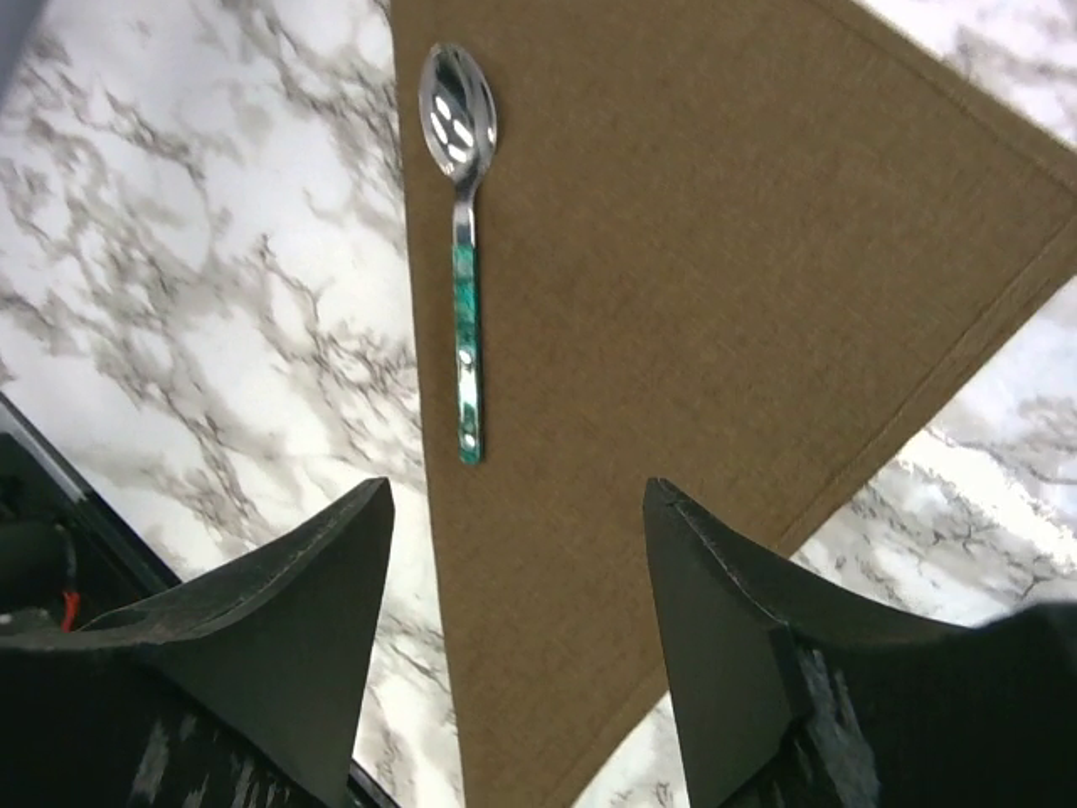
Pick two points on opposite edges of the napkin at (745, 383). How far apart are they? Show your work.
True size ≈ 26.9 cm
Edges: (422, 408), (980, 365)
Apparent size = √((980 - 422)² + (408 - 365)²) = 560 px
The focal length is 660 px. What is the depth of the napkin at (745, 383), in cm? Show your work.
Depth = focal length × true size / apparent size = 660 × 26.9 / 560 = 31.7 cm
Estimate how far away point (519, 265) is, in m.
0.347
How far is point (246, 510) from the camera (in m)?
0.413
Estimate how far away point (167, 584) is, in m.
0.439
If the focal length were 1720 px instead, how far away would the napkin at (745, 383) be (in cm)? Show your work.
Depth = focal length × true size / apparent size = 1720 × 26.9 / 560 = 82.6 cm
